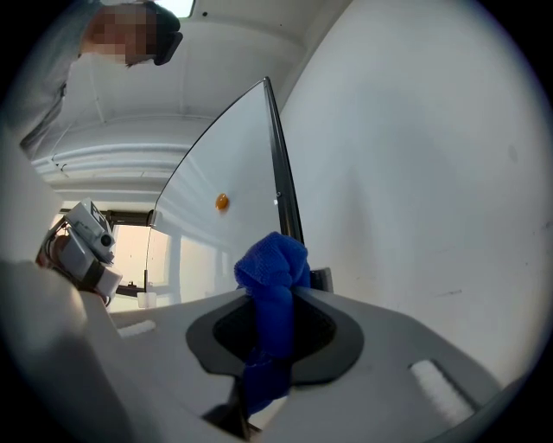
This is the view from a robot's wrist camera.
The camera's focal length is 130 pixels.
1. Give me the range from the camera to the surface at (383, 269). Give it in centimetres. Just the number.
32.7
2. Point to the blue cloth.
(272, 267)
